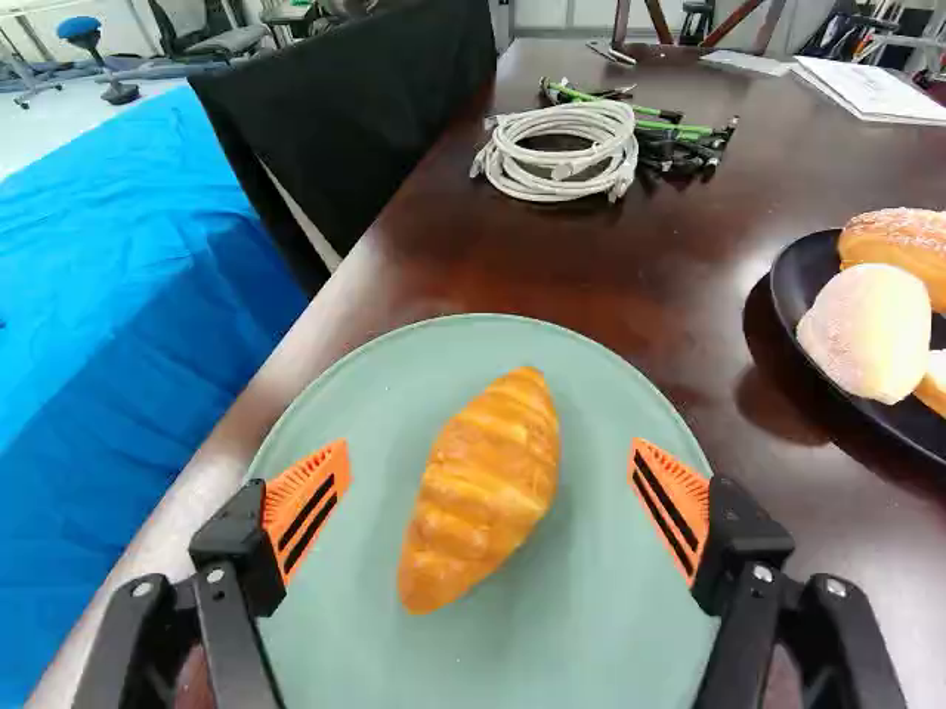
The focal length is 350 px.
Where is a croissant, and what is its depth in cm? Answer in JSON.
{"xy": [481, 495], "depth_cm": 16.2}
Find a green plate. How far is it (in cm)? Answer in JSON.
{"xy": [593, 591], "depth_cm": 17.0}
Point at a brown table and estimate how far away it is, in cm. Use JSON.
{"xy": [815, 170], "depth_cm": 42.1}
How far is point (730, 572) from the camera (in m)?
0.108
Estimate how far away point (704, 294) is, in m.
0.299
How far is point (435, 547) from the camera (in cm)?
15.6
